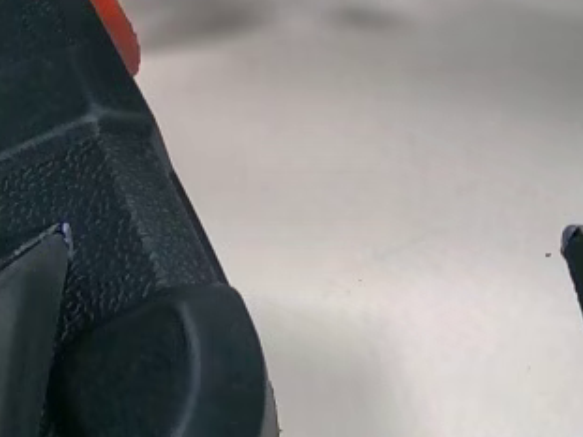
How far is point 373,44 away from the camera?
193mm

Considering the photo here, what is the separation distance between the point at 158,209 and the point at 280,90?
84mm

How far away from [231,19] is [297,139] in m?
0.04

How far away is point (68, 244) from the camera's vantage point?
3.87 inches

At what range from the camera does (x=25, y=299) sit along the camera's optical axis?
8.4cm

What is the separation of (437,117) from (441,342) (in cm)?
5.9

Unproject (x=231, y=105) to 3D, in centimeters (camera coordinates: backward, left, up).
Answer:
(-18.0, 1.5, 2.7)

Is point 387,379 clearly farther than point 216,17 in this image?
No

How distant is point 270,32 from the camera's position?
0.631ft

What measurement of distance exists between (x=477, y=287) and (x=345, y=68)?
6.5cm

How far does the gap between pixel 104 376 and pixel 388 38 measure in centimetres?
13.4

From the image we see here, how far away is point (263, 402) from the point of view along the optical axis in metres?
0.09

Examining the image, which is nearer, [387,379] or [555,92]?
[387,379]

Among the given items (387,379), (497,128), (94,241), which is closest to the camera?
(94,241)

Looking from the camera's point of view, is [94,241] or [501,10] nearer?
[94,241]

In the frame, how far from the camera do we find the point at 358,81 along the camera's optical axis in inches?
7.36

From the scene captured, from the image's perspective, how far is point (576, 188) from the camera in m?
0.18

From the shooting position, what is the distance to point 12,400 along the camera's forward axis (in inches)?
3.09

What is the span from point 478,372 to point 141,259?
3.21 inches

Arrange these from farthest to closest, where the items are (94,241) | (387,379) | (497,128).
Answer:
(497,128) > (387,379) > (94,241)

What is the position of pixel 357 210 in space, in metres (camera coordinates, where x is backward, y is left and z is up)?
(-0.168, -0.014, 0.002)

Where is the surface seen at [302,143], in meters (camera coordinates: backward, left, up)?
(-0.176, -0.002, 0.018)

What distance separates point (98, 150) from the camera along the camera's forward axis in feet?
0.35
